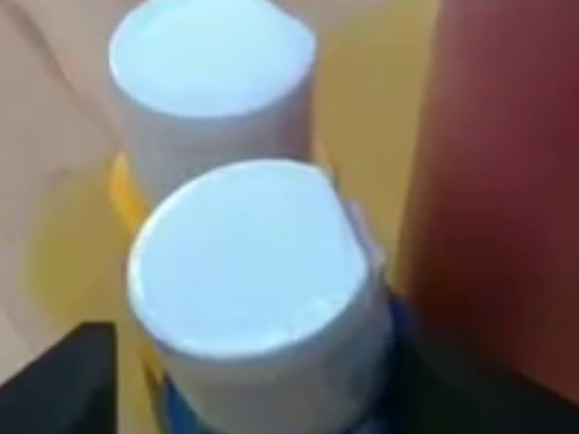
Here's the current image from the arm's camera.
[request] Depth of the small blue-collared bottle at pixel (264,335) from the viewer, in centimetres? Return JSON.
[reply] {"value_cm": 9.1}
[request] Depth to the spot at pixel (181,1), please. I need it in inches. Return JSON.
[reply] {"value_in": 4.7}
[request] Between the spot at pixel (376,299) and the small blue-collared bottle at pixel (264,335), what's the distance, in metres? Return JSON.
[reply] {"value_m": 0.014}
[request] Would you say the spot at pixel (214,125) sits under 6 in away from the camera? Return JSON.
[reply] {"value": true}
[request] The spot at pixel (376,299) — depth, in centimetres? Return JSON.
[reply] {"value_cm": 9.9}
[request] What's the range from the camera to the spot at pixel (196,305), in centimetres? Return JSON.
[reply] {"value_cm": 9.3}
